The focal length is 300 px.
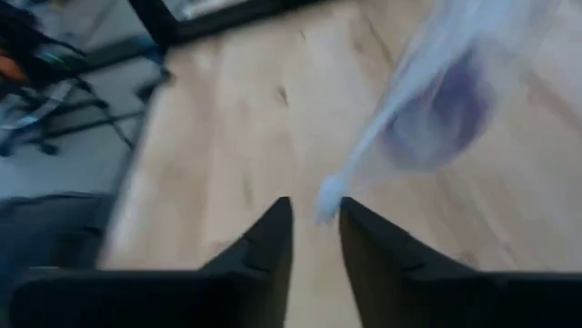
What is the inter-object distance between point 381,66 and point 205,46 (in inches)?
11.69

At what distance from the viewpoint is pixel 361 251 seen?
0.082 m

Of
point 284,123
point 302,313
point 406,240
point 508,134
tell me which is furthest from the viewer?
point 284,123

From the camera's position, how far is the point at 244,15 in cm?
48.7

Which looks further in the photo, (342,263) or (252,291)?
(342,263)

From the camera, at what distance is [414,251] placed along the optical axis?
0.217 feet

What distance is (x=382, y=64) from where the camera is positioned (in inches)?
13.27

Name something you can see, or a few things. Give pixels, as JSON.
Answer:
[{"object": "bag", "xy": [329, 195]}]

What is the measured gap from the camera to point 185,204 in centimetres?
27.9

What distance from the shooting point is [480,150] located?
9.26 inches

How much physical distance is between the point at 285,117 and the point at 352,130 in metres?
0.076

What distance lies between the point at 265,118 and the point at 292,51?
0.433 feet

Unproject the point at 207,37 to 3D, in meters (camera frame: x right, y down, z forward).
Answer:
(-0.141, -0.212, 0.502)

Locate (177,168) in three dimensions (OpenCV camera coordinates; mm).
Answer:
(-119, 6, 314)

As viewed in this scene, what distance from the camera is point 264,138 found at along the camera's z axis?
30.9cm

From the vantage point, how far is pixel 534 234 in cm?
18.7

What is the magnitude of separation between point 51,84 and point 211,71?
0.333 metres

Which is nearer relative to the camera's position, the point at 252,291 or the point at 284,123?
the point at 252,291
